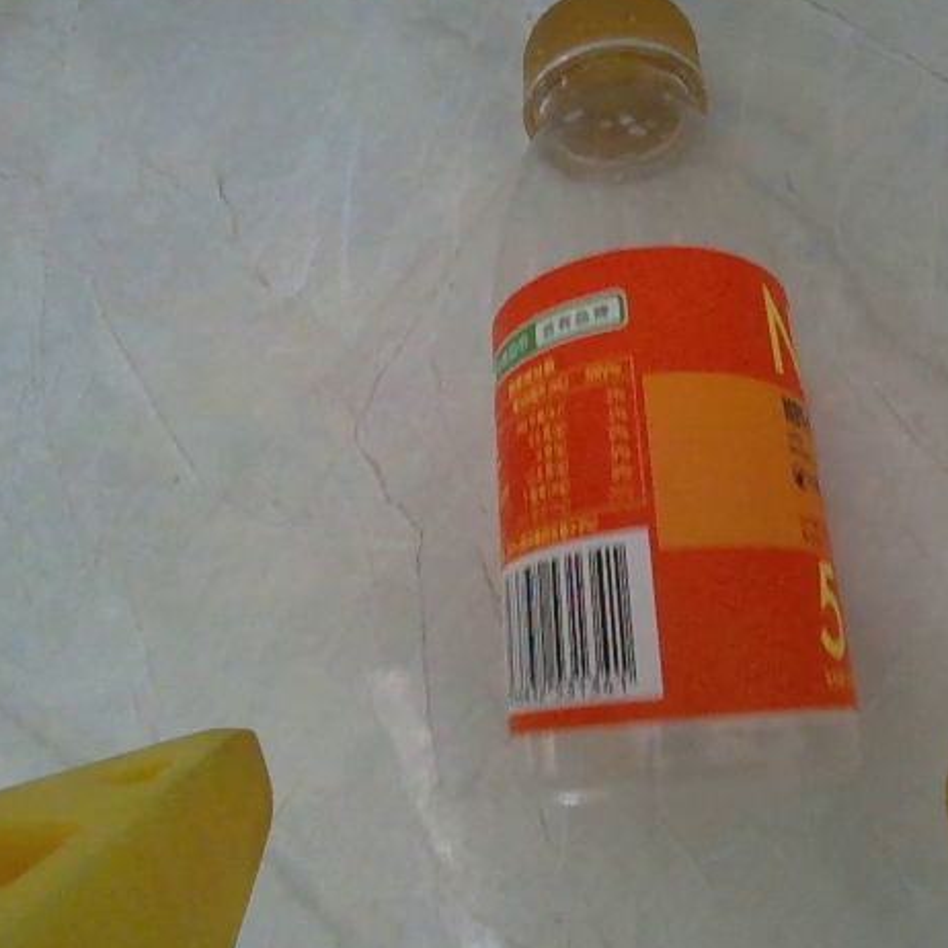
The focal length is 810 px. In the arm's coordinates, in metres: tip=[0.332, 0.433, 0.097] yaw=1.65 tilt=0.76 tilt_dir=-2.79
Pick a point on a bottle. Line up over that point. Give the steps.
Bottle: at (674, 622)
Going straight down, the gripper lands at: (641, 757)
Error right in the image ≈ 0.005 m
Error up in the image ≈ 0.018 m
Image right, in the arm's axes = (cos(yaw), sin(yaw)) = (cos(1.65), sin(1.65)) = (-0.079, 0.997)
Image up, in the arm's axes = (-sin(yaw), cos(yaw)) = (-0.997, -0.079)
Move = error right × image right + error up × image up = 0.005 × (-0.079, 0.997) + 0.018 × (-0.997, -0.079) = (-0.018, 0.004) m
Goal = tip + move = (0.332, 0.433) + (-0.018, 0.004) = (0.314, 0.437) m
Length of the move = √((-0.018)² + 0.004²) = 0.018 m
Lined up to begin with (within 0.02 m)? 0.018 < 0.02, so yes
